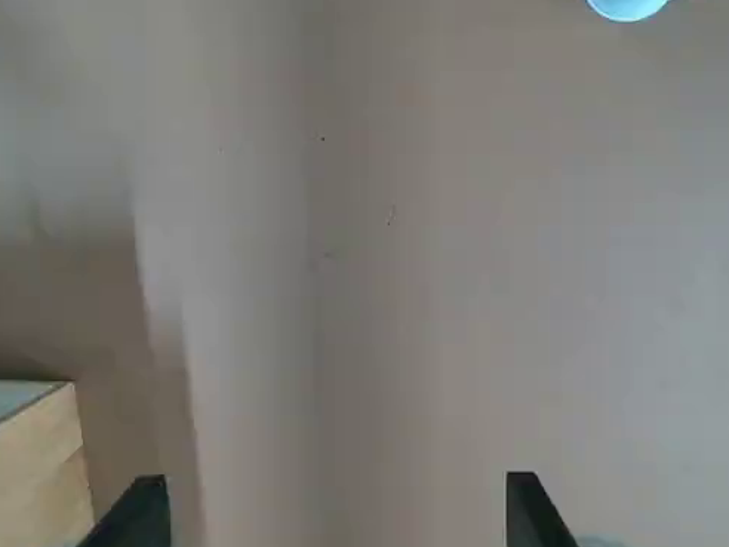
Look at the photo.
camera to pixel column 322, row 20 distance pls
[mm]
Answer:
527 millimeters
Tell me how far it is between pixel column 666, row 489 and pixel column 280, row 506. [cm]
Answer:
40.3 centimeters
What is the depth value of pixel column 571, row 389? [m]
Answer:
0.563 meters
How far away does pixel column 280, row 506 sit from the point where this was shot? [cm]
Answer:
62.9 centimeters
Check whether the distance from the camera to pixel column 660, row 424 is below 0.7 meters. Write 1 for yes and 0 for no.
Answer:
1
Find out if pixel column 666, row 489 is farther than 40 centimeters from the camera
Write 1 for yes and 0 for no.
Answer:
1
